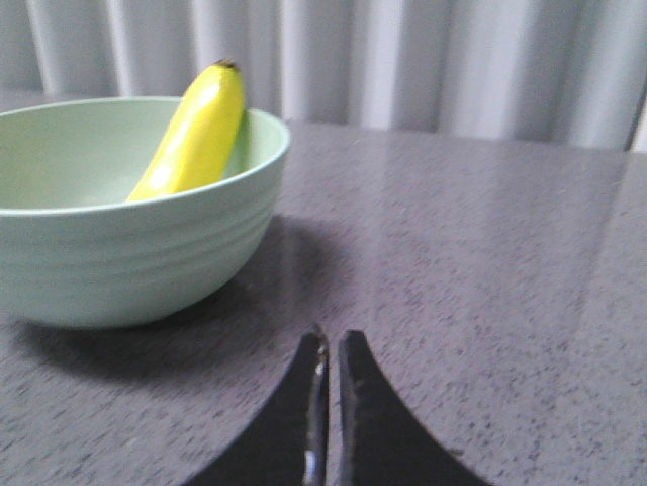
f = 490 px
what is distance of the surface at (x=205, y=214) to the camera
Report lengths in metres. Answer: 0.218 m
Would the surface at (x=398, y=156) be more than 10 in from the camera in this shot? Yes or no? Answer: Yes
